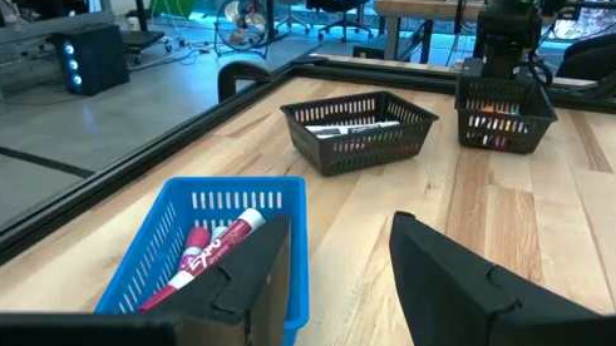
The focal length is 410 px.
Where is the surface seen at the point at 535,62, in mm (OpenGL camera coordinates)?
(360, 176, -637)

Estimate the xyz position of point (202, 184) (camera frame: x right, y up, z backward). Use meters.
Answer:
(-0.085, -0.009, -0.328)

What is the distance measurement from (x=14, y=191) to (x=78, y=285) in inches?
85.28

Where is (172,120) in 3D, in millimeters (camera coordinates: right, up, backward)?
(-945, 364, -2822)

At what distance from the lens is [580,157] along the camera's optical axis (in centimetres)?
49.0

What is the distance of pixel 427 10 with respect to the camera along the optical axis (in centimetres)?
178.7

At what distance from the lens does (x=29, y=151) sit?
242.9 cm

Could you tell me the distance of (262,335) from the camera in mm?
71

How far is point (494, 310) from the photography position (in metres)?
0.061

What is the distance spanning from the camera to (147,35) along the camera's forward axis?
13.675 ft

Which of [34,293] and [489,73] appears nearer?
[34,293]

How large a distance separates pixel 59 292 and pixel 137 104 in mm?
3101

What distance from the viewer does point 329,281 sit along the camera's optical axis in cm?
31.2

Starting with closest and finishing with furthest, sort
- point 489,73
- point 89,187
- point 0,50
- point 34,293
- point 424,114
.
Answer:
point 34,293
point 89,187
point 424,114
point 489,73
point 0,50

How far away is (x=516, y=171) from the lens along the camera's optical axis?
1.509 feet

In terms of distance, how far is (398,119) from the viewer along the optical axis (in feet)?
1.774

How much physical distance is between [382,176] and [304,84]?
0.343 metres

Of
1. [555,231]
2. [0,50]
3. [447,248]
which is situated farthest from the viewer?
[0,50]

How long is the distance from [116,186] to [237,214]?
17.2cm

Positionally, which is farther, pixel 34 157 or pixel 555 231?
pixel 34 157

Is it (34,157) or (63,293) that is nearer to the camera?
(63,293)

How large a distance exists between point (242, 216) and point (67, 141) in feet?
8.820

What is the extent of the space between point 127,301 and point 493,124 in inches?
16.94
